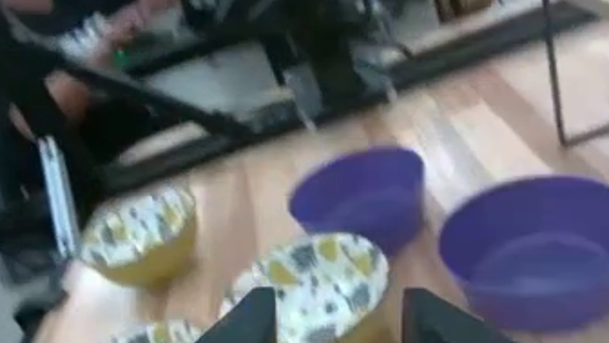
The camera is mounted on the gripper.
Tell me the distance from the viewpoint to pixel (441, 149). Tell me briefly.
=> Approximately 602 millimeters.
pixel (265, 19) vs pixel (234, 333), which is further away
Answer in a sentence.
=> The more distant is pixel (265, 19).
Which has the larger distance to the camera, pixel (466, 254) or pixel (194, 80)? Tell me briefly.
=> Pixel (194, 80), I'd say.
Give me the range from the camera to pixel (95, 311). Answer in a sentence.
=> I'd estimate 563 millimeters.
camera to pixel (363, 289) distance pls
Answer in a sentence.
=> That's 414 millimeters.
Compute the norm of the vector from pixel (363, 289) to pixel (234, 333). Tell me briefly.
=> About 339 millimeters apart.
